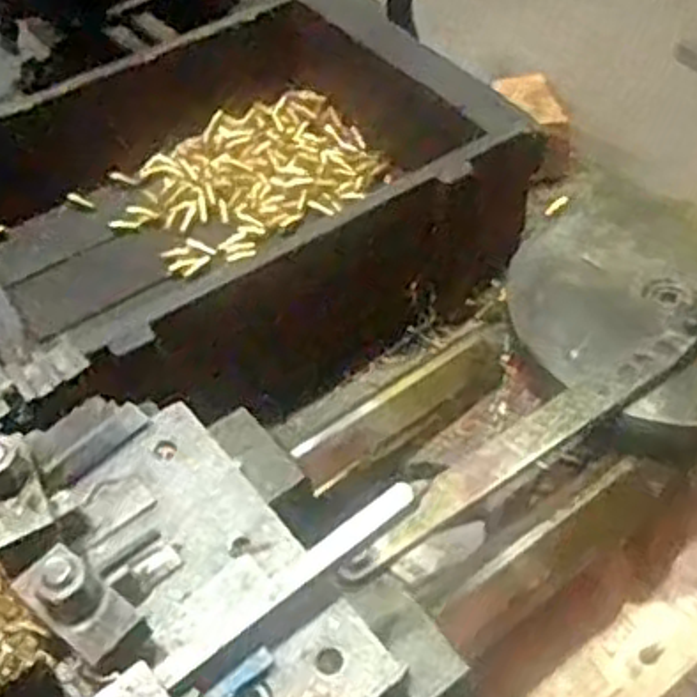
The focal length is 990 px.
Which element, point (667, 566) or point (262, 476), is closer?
point (262, 476)

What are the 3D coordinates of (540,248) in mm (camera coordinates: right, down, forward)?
(123, -64, 632)

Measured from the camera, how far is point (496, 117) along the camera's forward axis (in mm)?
729

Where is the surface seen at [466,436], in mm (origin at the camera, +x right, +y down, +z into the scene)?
(70, 52, 593)

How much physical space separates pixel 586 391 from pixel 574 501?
0.192 ft

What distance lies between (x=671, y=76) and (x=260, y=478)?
201.9 cm

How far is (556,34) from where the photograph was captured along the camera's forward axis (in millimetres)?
2331

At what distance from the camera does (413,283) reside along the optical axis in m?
0.78

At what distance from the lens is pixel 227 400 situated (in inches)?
29.27

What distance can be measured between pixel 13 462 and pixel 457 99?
18.35 inches

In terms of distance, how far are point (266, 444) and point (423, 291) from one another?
27.5 centimetres

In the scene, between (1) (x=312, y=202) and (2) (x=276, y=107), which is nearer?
(1) (x=312, y=202)

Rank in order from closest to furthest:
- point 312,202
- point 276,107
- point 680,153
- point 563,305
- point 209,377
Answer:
point 563,305 < point 209,377 < point 312,202 < point 276,107 < point 680,153

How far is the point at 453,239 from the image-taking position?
2.548ft

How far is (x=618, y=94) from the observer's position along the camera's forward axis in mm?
2266

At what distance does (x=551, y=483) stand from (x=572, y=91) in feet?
6.26

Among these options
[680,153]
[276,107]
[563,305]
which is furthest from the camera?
[680,153]

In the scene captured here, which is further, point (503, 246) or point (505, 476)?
point (503, 246)

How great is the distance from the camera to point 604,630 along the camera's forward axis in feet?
1.95

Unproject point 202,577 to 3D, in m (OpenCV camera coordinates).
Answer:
(-0.063, 0.098, 0.435)

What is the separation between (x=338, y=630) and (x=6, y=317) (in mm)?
340

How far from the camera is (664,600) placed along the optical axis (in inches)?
23.67

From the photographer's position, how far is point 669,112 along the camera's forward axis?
7.340 ft
